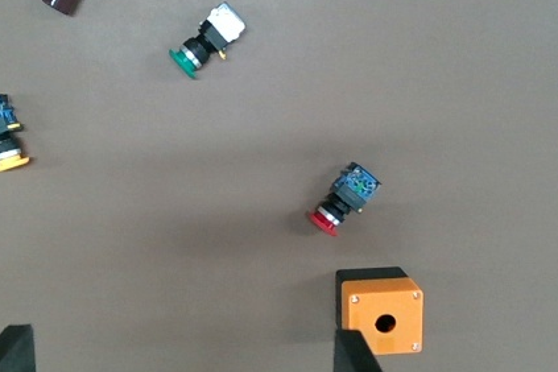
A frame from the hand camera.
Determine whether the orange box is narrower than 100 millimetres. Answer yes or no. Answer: Yes
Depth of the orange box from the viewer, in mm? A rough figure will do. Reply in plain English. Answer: The z-distance from the camera to the orange box is 527 millimetres.
